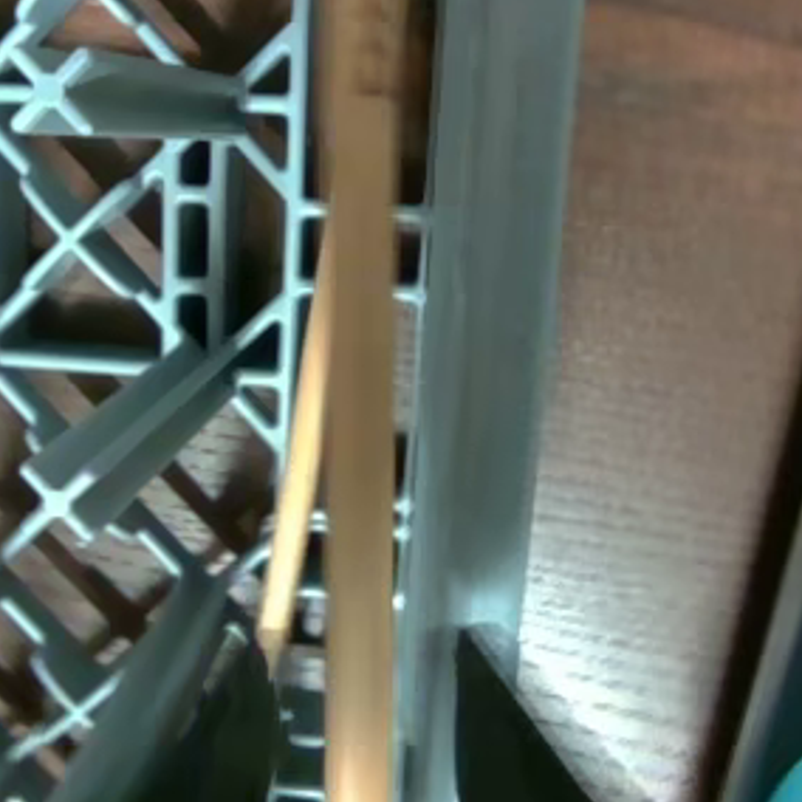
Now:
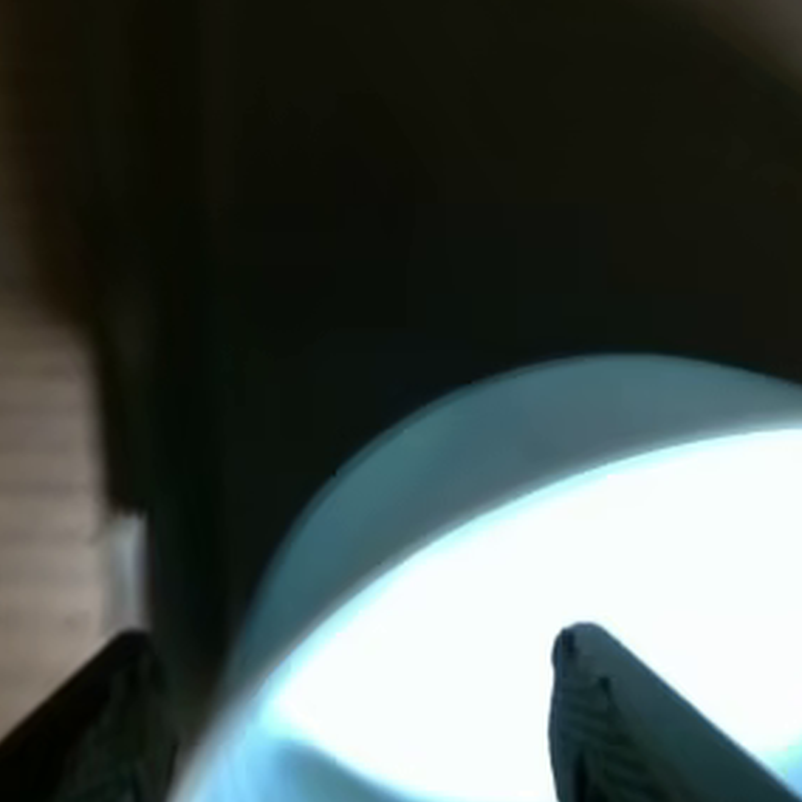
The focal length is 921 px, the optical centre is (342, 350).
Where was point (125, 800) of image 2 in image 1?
on the gripper
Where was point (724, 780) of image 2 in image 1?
on the gripper
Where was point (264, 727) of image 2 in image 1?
out of view
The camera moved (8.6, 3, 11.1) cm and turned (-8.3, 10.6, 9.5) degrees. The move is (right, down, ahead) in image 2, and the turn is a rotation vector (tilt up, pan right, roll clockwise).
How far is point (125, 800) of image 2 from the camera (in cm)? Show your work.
Same point in image 1: it moves with the camera, so can't triangulate
Estimated depth ≈ 7.9 cm
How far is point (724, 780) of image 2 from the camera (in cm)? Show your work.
Same point in image 1: it moves with the camera, so can't triangulate
Estimated depth ≈ 6.2 cm
